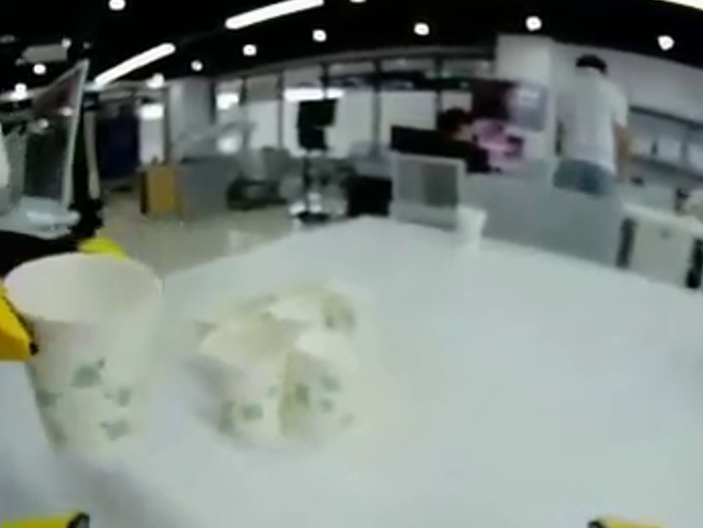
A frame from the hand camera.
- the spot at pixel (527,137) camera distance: 282 cm
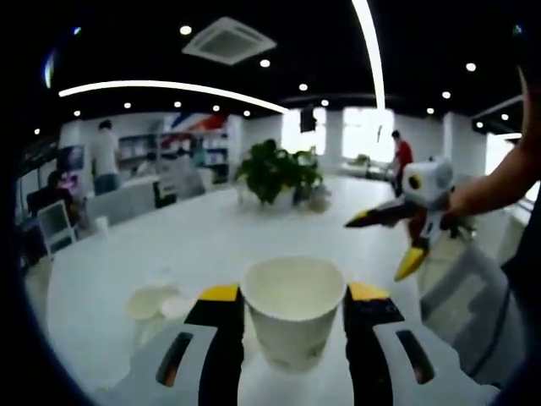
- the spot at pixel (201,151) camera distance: 353 cm
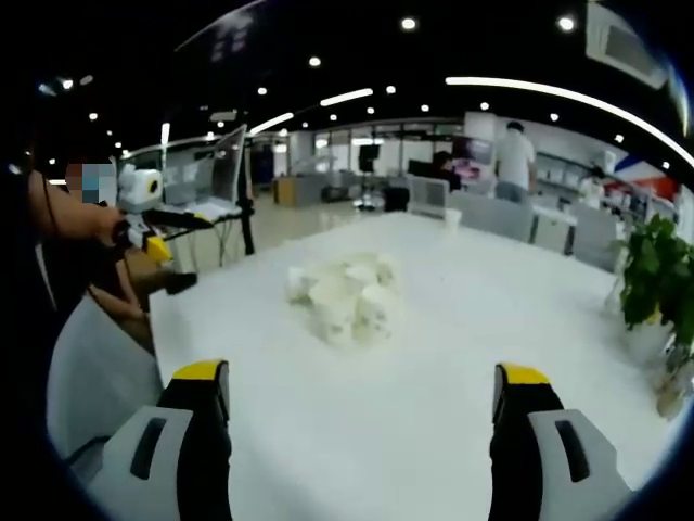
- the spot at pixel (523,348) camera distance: 30 cm
